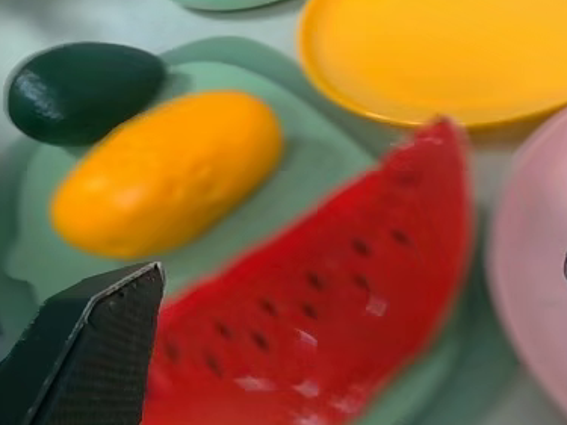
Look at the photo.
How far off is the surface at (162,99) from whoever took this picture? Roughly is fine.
36 cm
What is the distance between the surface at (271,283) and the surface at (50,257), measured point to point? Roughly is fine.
18 cm
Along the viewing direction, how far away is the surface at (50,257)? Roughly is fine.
32 cm
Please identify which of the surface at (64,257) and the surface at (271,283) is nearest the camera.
the surface at (271,283)
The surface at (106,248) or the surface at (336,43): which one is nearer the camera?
the surface at (106,248)
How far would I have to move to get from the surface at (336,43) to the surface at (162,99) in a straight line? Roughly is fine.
11 cm
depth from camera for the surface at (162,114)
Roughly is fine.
28 cm
